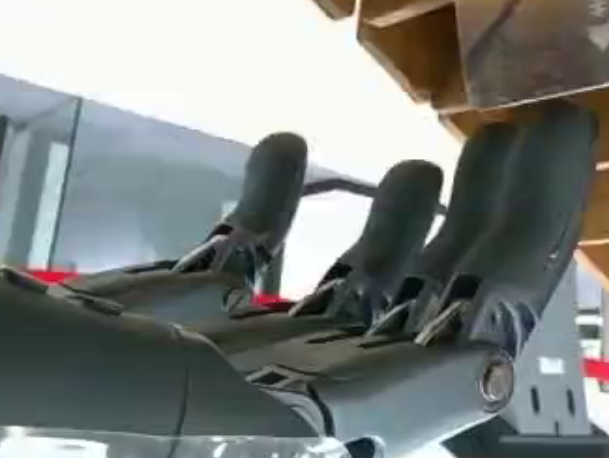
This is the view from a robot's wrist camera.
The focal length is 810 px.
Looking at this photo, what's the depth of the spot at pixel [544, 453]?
1434 mm

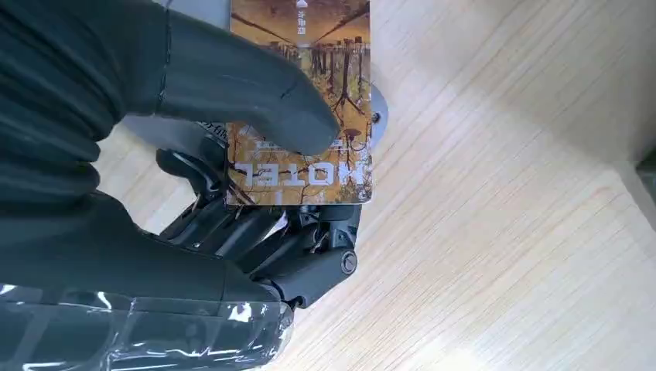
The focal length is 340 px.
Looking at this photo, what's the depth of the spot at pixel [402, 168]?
202 mm

